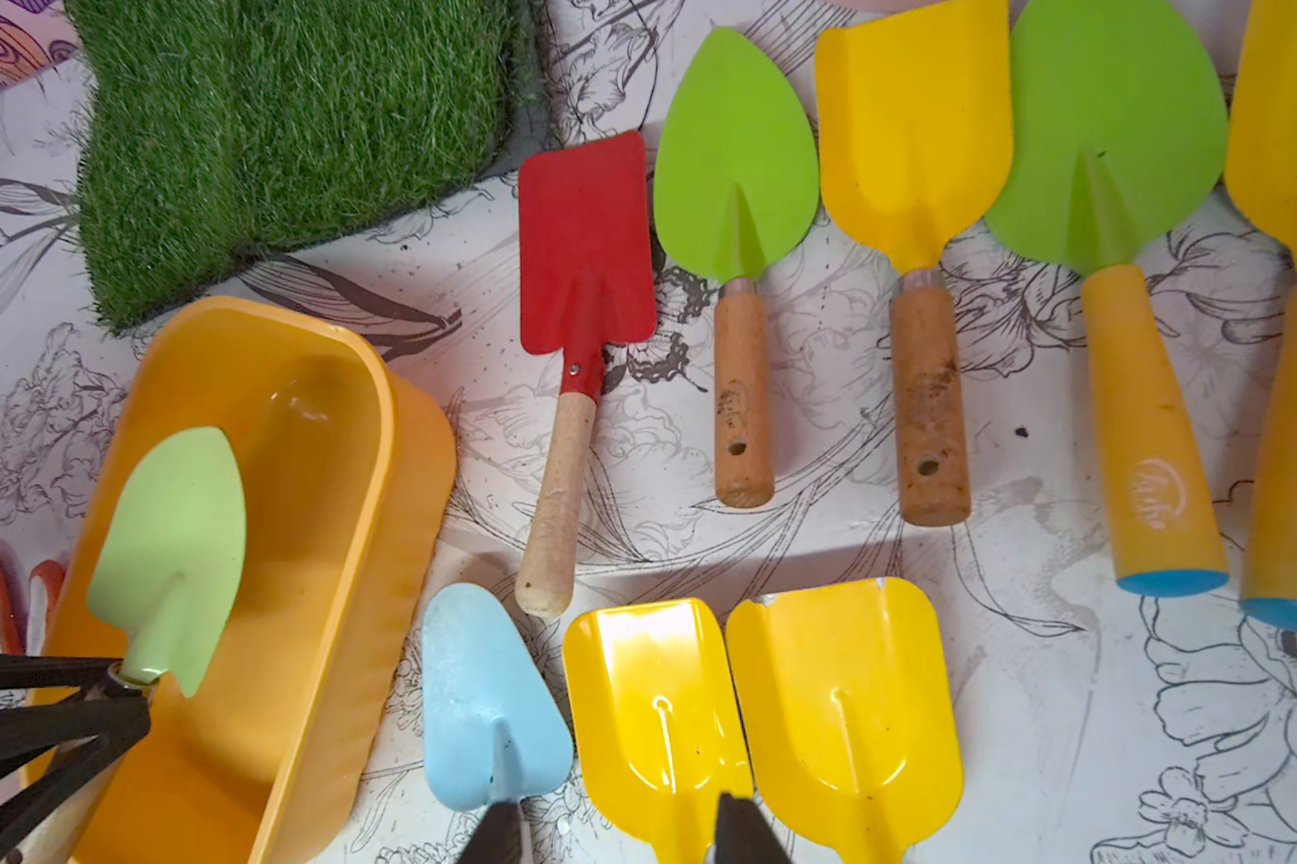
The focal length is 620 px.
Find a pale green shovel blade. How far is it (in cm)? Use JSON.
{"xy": [166, 578], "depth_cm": 22.5}
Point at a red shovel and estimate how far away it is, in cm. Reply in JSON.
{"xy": [581, 188], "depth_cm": 28.6}
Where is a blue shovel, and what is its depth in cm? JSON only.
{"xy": [496, 731], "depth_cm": 27.6}
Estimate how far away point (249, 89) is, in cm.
35.3
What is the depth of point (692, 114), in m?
0.273
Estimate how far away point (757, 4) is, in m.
0.287
